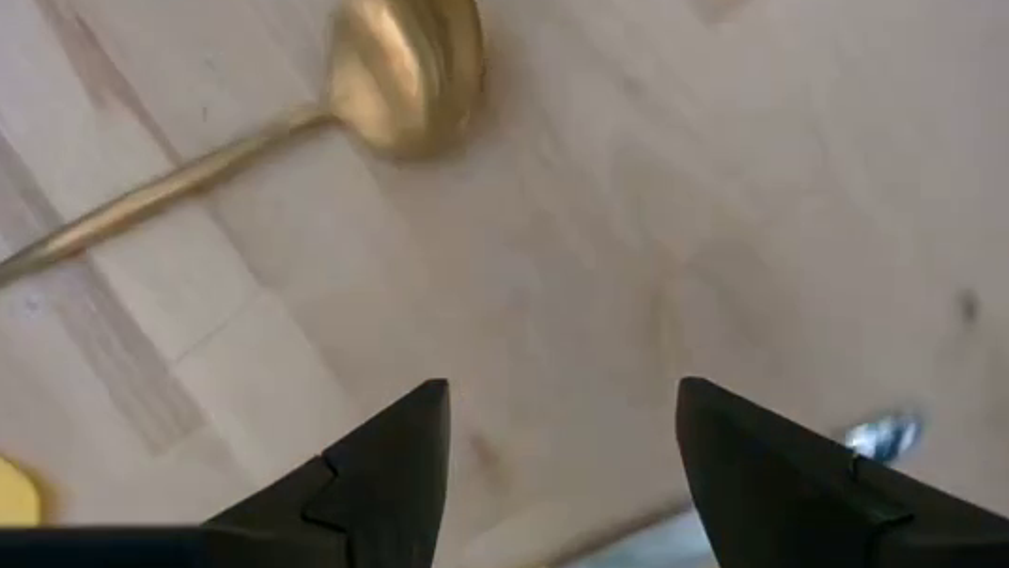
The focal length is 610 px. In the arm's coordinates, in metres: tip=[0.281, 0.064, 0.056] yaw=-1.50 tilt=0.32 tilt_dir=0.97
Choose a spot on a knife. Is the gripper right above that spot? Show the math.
Knife: pixel (651, 559)
Spot straight below the gripper: (599, 329)
Gap right in the picture ≈ 0.017 m
Gap up in the picture ≈ -0.068 m
Picture right, in the arm's axes = (cos(yaw), sin(yaw)) = (cos(-1.50), sin(-1.50)) = (0.071, -0.997)
Picture up, in the arm's axes = (-sin(yaw), cos(yaw)) = (0.997, 0.071)
Move = gap right * picture right + gap up * picture up = 0.017 * (0.071, -0.997) + (-0.068) * (0.997, 0.071) = (-0.067, -0.022) m
Target = tip + move = (0.281, 0.064) + (-0.067, -0.022) = (0.214, 0.042) m
Distance to move = sqrt((-0.067)^2 + (-0.022)^2) = 0.071 m
Lined up (within 0.02 m)? 0.071 >= 0.02, so no
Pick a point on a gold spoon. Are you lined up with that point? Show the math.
Gold spoon: pixel (369, 70)
Spot straight below the gripper: (599, 329)
Gap right in the picture ≈ -0.059 m
Gap up in the picture ≈ 0.068 m
Picture right, in the arm's axes = (cos(yaw), sin(yaw)) = (cos(-1.50), sin(-1.50)) = (0.071, -0.997)
Picture up, in the arm's axes = (-sin(yaw), cos(yaw)) = (0.997, 0.071)
Move = gap right * picture right + gap up * picture up = -0.059 * (0.071, -0.997) + 0.068 * (0.997, 0.071) = (0.064, 0.064) m
Target = tip + move = (0.281, 0.064) + (0.064, 0.064) = (0.345, 0.128) m
Distance to move = sqrt(0.064^2 + 0.064^2) = 0.091 m
Lined up (within 0.02 m)? 0.091 >= 0.02, so no
